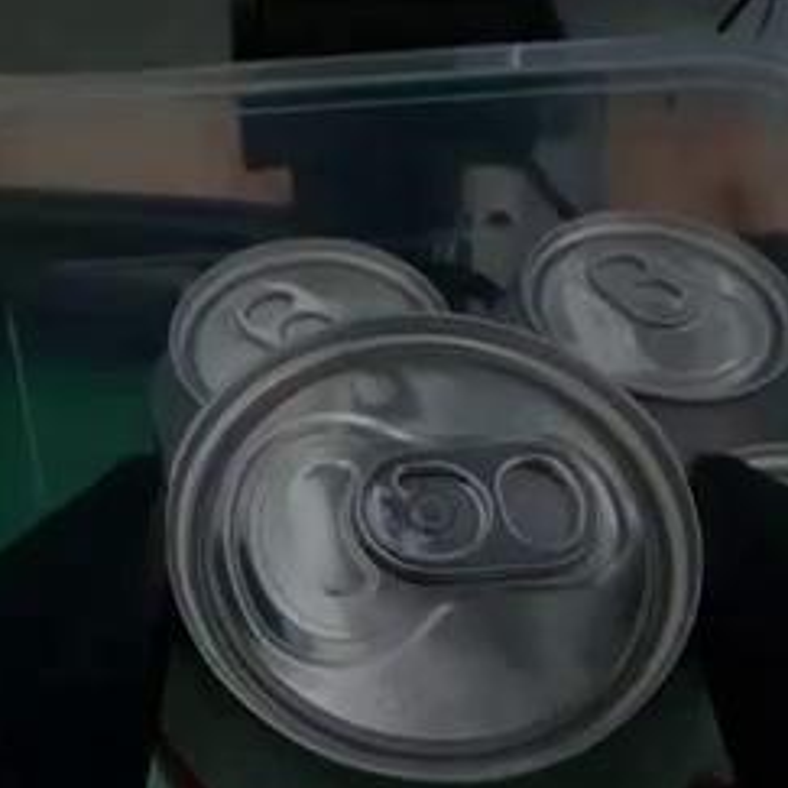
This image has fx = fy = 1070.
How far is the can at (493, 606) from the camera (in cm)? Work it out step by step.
Actual size ≈ 4.5 cm
Edges: (179, 606), (695, 606)
Size in the image = 695 - 179 = 516 px
Depth = focal length · actual size / size in the image = 1070 · 4.5 / 516 = 9.3 cm
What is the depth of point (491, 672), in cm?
9.0
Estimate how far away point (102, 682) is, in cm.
7.7
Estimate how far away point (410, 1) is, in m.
0.28
